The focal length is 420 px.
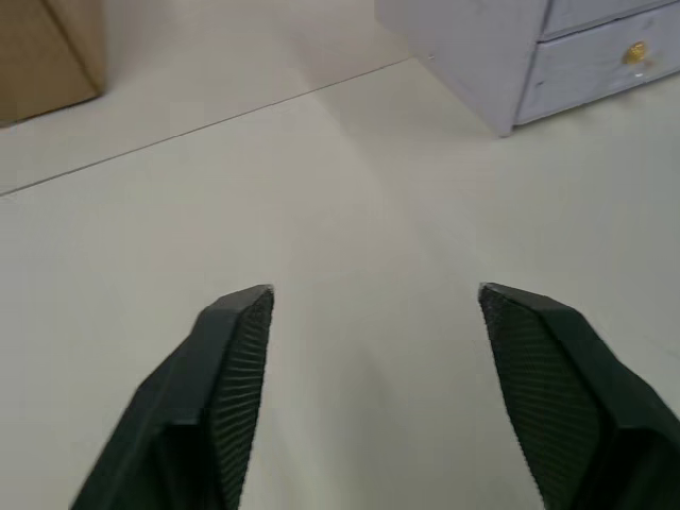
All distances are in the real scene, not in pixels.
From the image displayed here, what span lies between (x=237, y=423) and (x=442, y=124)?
0.259 meters

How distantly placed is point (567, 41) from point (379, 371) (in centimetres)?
19.8

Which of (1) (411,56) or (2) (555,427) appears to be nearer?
(2) (555,427)

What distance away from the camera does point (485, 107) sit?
0.268m

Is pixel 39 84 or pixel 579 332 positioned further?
pixel 39 84

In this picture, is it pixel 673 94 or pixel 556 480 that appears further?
pixel 673 94

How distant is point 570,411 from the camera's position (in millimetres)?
63

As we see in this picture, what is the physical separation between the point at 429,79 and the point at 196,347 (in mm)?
303

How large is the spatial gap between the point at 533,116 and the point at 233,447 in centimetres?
25.8

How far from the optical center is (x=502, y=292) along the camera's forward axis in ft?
0.300

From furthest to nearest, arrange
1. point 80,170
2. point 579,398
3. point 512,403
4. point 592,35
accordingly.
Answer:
point 80,170 → point 592,35 → point 512,403 → point 579,398

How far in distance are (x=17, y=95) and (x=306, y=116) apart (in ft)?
0.695

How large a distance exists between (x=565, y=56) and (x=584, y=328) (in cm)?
21.3

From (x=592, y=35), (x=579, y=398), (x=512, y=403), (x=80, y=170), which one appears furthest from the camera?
(x=80, y=170)

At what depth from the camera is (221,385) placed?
6.1 centimetres

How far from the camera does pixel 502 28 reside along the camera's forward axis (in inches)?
8.86

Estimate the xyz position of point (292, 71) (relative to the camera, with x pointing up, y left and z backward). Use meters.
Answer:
(0.148, 0.036, -0.331)

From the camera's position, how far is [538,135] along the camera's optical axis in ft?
0.874

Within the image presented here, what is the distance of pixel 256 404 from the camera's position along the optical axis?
7.9 cm

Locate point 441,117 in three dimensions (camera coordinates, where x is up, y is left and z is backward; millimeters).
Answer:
(96, -71, -285)

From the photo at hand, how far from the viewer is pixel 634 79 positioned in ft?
0.859

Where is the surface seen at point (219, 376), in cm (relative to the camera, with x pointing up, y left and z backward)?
(-1.8, 1.7, -6.1)

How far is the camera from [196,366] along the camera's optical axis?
63 mm
